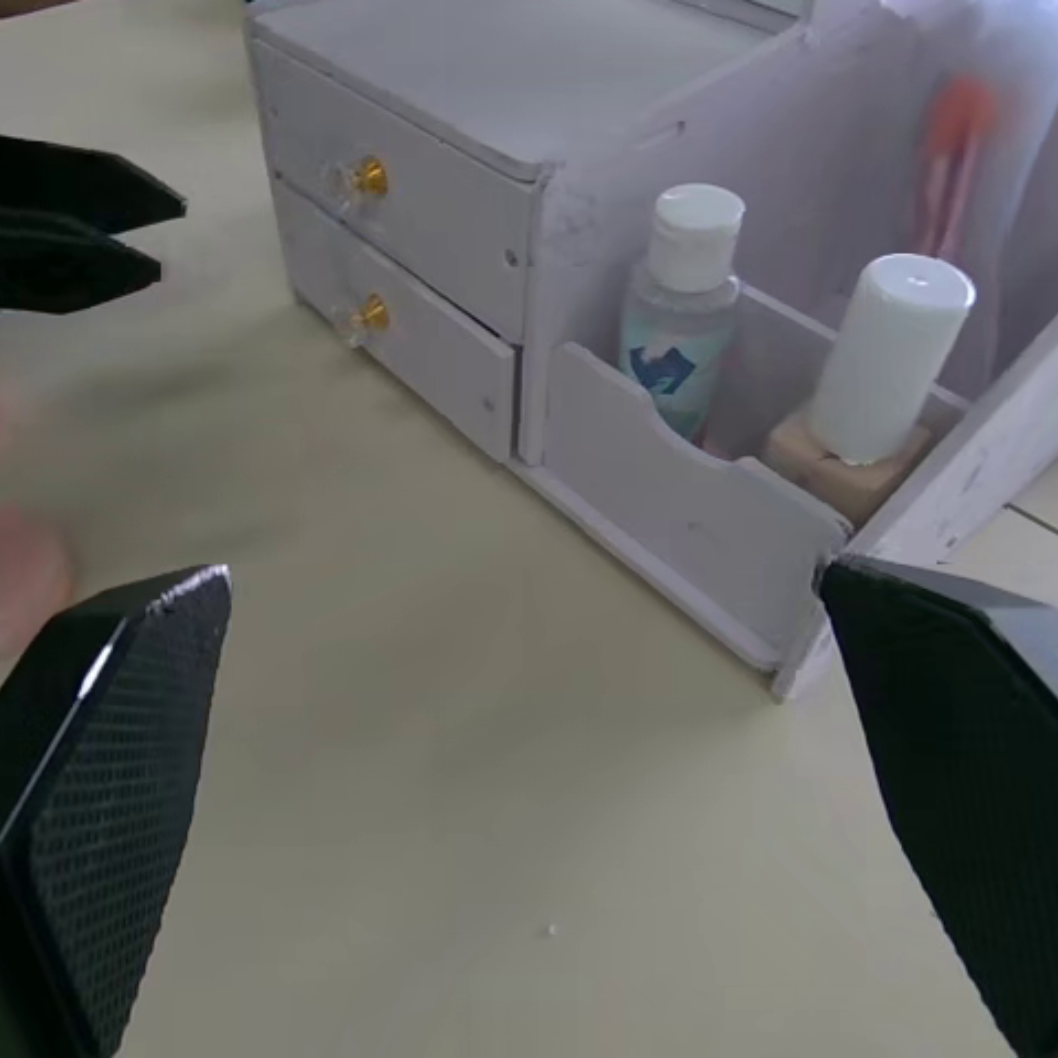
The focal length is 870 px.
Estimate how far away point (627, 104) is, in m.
0.247
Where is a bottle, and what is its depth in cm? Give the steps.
Pixel: (679, 307)
Edge pixels: (653, 399), (720, 189)
Size in the image = sqrt((720 - 653)**2 + (399 - 189)**2) = 220 px
Physical size ~ 5.8 cm
Distance = focal length * physical size / size in the image = 870 * 5.8 / 220 = 22.9 cm
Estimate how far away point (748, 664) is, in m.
0.264
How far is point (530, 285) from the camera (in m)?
0.251
